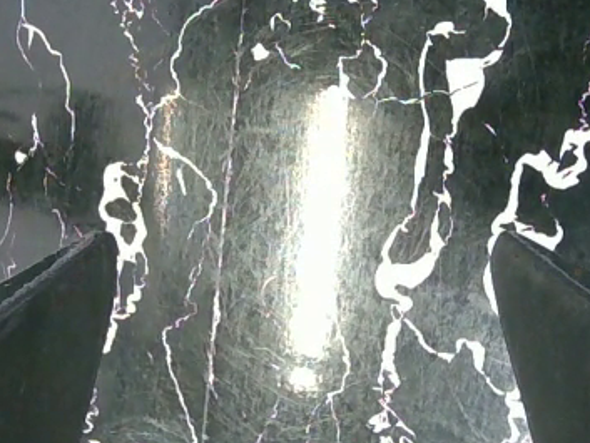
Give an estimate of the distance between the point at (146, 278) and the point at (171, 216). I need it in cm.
Approximately 3.2 centimeters.
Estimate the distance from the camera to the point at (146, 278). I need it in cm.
29.5 centimeters or so.
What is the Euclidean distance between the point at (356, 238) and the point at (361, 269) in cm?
Just about 1.2 centimeters.
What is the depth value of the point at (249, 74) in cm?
Its depth is about 25.6 centimeters.
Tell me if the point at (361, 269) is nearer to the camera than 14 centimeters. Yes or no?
No.
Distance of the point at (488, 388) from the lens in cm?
Roughly 24.1 centimeters.
